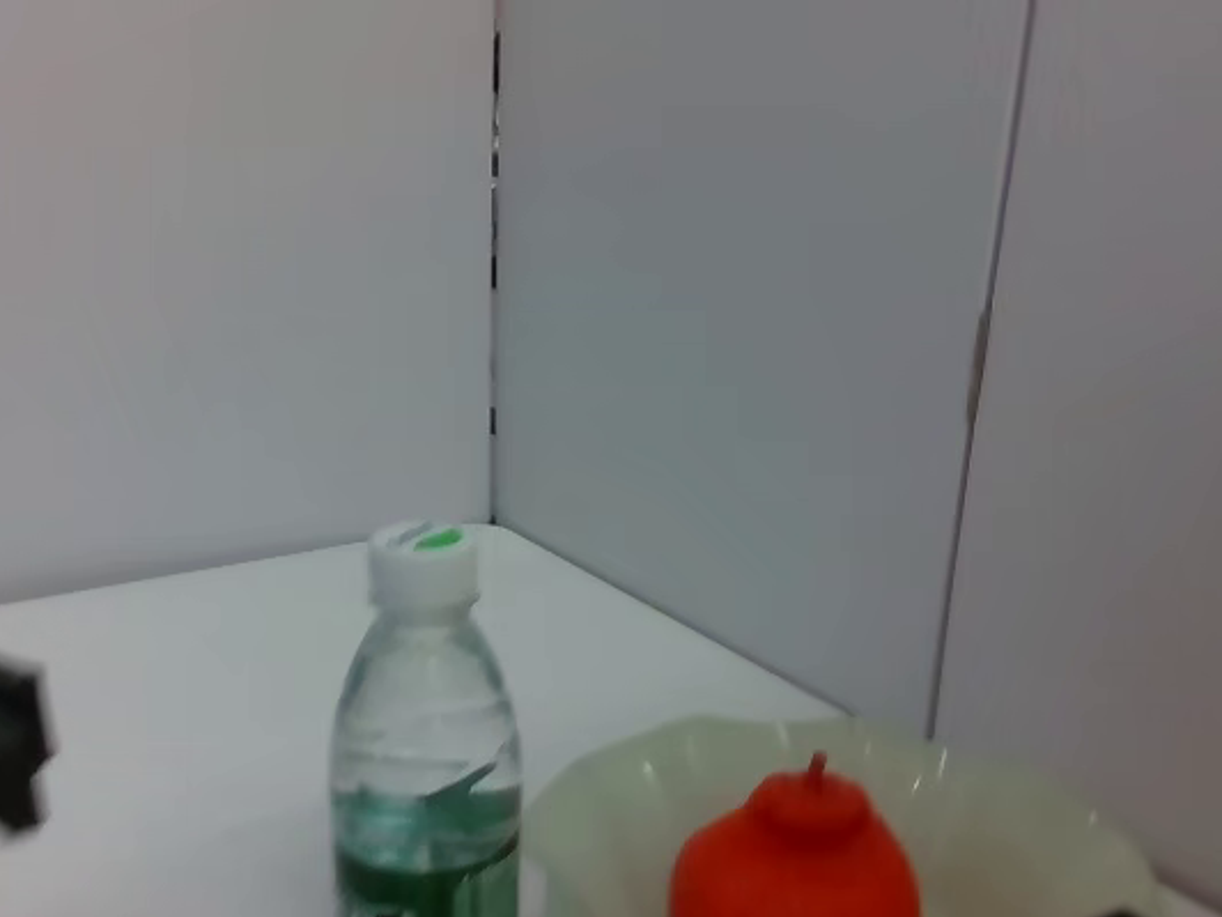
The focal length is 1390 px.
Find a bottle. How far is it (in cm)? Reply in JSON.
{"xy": [430, 840], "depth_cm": 41.9}
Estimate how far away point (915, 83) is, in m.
0.60
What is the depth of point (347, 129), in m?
0.84
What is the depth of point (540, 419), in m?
0.91
